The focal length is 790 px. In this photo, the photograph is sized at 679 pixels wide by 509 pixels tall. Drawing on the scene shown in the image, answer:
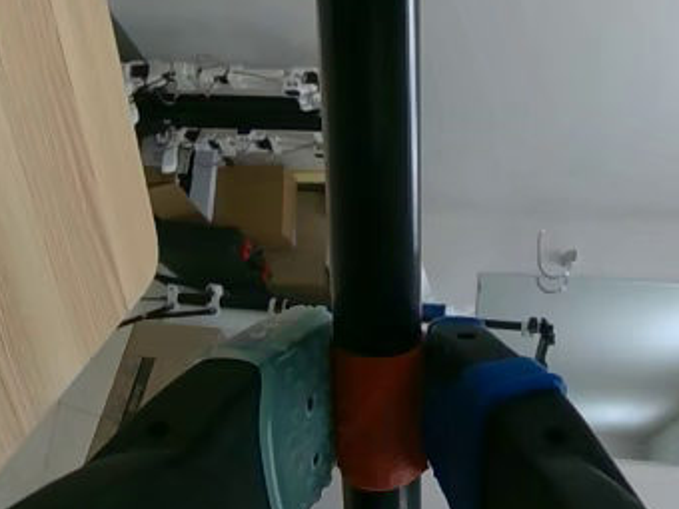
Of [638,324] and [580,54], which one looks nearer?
[580,54]

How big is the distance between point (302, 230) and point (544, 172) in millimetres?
820

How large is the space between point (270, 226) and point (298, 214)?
232mm

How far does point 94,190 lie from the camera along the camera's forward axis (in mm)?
621

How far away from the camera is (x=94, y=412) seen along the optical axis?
2193 mm

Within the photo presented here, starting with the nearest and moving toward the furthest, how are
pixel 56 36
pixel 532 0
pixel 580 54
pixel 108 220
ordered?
pixel 56 36 → pixel 108 220 → pixel 532 0 → pixel 580 54

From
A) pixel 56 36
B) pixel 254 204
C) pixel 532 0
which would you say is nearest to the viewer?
pixel 56 36

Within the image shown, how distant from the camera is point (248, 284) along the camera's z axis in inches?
96.43

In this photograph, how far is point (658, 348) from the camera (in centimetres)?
256.6

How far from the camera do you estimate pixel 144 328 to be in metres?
2.324

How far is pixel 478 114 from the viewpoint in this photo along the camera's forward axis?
2.250 metres

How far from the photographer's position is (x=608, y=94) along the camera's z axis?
204.7 cm

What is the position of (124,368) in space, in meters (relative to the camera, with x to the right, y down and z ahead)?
(-0.591, 0.322, 2.266)

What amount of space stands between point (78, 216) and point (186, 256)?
179.2 centimetres

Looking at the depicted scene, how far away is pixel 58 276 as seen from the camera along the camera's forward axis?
1.904 ft

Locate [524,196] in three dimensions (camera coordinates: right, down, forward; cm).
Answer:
(64.0, -20.1, 267.6)

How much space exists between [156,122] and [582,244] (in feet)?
4.912

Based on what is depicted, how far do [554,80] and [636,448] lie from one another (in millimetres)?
1272

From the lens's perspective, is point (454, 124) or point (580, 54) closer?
point (580, 54)

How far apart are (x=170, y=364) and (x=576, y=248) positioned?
143.5 centimetres

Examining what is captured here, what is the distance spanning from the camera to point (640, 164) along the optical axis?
233.6 centimetres

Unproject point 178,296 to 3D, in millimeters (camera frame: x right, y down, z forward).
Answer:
(-356, 98, 1833)

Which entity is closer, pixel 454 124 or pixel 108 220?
pixel 108 220
